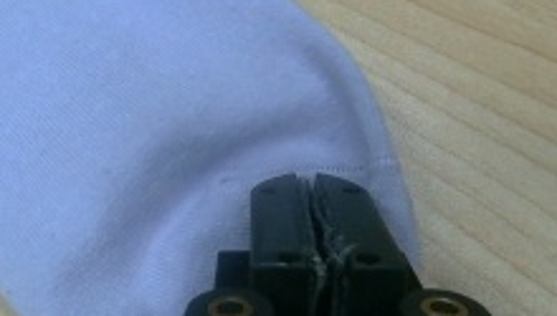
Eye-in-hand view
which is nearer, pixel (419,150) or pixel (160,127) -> pixel (160,127)
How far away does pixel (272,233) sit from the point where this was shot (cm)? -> 8.0
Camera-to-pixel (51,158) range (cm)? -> 10.0
